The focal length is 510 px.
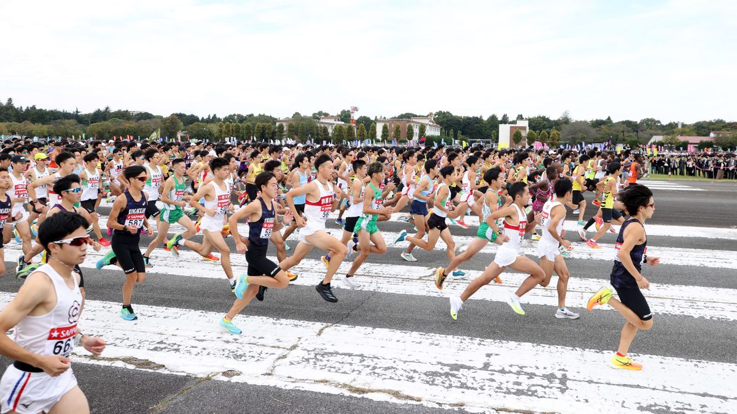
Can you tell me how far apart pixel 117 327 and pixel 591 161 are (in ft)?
50.0

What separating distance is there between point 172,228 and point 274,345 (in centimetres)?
816

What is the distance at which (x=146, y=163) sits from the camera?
13906 millimetres

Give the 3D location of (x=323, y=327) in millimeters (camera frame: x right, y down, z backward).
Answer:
(-534, 1431, -6016)

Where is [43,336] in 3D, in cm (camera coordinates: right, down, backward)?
(-191, 76, -299)

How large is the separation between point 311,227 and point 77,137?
251 feet

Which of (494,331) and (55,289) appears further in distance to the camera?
(494,331)

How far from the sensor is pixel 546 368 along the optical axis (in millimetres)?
4941

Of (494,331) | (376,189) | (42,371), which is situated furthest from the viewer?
(376,189)

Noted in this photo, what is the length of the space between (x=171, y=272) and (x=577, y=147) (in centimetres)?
5037

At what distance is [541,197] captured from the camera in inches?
415

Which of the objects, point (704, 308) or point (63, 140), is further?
point (63, 140)

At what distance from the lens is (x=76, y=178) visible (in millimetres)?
6832

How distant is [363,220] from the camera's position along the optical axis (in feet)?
26.2

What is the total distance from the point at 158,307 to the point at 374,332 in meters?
2.99

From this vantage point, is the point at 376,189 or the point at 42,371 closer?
the point at 42,371

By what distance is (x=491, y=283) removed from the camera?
7980 millimetres

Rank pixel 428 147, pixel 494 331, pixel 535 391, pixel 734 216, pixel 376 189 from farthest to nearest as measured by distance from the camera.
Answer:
pixel 428 147
pixel 734 216
pixel 376 189
pixel 494 331
pixel 535 391

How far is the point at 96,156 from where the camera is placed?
10.8m

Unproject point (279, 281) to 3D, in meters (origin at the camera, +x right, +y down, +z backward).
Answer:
(-1.02, 0.86, -5.85)

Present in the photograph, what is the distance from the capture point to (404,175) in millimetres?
13758

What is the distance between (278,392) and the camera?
14.6ft

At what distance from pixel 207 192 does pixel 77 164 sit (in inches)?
249
